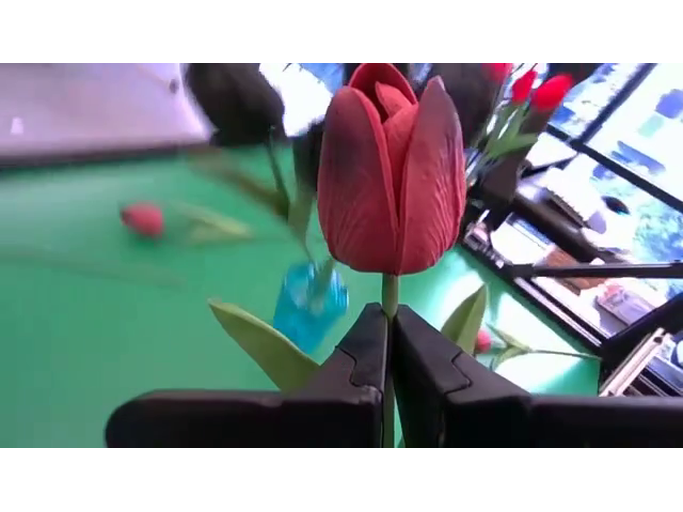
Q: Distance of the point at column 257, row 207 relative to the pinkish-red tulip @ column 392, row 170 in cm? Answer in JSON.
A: {"estimate_cm": 47.5}
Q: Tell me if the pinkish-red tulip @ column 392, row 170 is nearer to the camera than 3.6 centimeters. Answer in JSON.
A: {"estimate": false}
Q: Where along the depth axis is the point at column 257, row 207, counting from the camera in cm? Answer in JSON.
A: {"estimate_cm": 53.5}
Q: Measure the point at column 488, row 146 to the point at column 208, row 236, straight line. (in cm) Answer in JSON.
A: {"estimate_cm": 48.0}
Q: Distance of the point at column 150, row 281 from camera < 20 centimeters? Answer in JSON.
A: {"estimate": false}
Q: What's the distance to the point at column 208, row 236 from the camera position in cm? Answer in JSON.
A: {"estimate_cm": 45.1}
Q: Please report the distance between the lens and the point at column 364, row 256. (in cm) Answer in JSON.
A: {"estimate_cm": 9.5}
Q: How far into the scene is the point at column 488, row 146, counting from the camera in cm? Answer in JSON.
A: {"estimate_cm": 59.4}
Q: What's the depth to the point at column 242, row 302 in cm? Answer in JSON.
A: {"estimate_cm": 40.1}
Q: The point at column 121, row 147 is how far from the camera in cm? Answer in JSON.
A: {"estimate_cm": 48.7}
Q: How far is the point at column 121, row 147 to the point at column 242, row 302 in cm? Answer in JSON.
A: {"estimate_cm": 30.0}
